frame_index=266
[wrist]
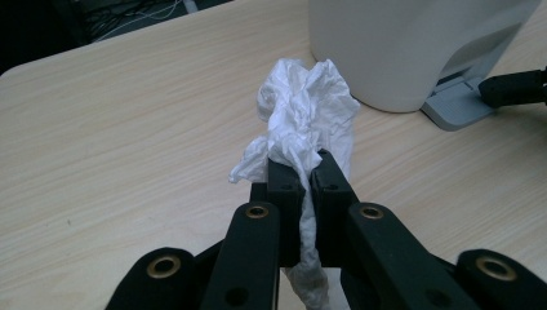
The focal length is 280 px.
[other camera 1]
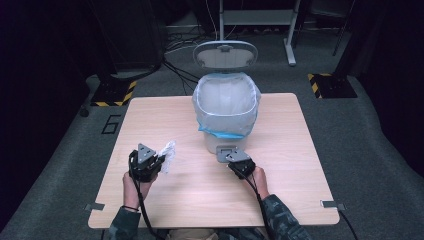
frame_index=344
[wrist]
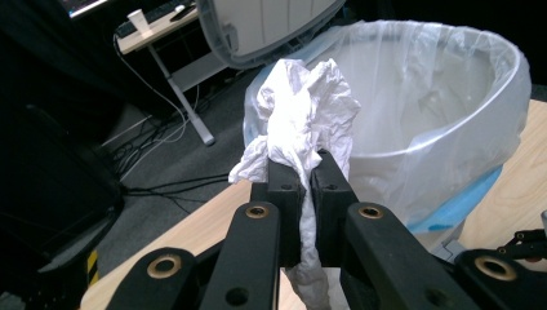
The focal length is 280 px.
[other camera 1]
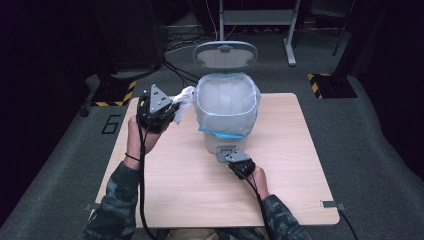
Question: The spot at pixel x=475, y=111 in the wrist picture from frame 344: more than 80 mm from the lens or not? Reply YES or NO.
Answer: YES.

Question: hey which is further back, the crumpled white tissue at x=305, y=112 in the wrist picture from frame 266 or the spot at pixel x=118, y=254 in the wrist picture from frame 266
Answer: That's the spot at pixel x=118, y=254 in the wrist picture from frame 266.

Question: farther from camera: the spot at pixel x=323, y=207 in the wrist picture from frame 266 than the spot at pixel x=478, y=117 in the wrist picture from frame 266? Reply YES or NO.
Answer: NO.

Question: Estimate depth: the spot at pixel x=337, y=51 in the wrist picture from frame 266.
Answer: 274 mm, roughly.

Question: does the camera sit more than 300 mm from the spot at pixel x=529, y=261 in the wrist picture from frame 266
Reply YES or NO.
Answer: NO.

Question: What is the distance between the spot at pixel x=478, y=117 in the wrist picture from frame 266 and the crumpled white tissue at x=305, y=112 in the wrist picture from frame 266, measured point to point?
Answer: Around 228 mm, point to point.

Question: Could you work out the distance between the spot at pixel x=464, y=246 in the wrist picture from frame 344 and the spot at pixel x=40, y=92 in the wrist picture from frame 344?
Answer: Looks like 2071 mm.

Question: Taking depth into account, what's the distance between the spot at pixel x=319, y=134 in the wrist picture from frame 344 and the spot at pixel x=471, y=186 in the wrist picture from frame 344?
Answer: Best guess: 190 mm.

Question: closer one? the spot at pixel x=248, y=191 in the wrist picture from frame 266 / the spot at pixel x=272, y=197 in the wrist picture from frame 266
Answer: The spot at pixel x=272, y=197 in the wrist picture from frame 266, by the look of it.

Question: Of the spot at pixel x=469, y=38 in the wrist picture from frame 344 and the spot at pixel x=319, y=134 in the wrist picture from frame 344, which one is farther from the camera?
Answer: That would be the spot at pixel x=469, y=38 in the wrist picture from frame 344.

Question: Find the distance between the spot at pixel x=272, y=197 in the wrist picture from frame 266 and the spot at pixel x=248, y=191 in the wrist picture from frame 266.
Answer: Just about 157 mm.

